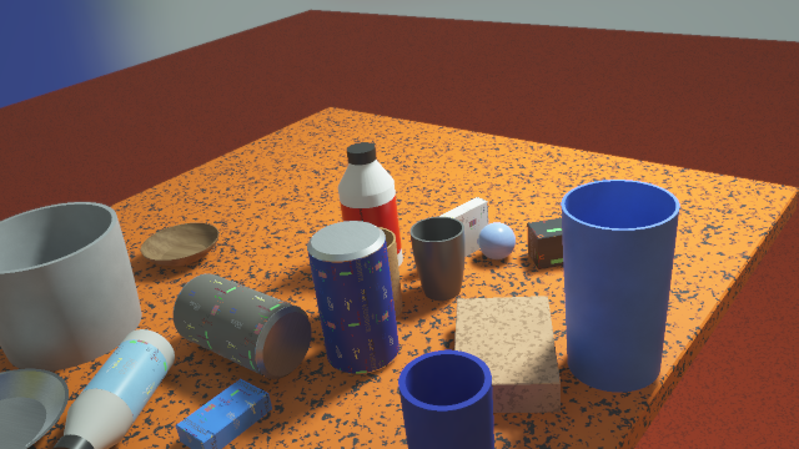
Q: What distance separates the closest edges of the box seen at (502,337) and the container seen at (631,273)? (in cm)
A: 1.0 cm
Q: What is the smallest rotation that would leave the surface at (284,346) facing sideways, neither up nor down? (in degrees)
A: 0°
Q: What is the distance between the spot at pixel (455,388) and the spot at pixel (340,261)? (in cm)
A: 13.7 cm
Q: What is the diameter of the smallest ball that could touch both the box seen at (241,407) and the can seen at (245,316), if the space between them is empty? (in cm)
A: 1.2 cm
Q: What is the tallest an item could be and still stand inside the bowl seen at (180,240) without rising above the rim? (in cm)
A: 1.9 cm
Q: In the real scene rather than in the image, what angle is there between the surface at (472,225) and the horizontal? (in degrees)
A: 90°
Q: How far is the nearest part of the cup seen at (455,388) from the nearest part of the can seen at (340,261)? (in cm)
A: 10.1 cm
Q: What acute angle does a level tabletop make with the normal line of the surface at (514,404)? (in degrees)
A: 0°
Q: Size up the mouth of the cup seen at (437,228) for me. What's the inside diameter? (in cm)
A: 4.9 cm
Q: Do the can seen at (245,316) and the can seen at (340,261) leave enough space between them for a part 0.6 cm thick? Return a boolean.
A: true
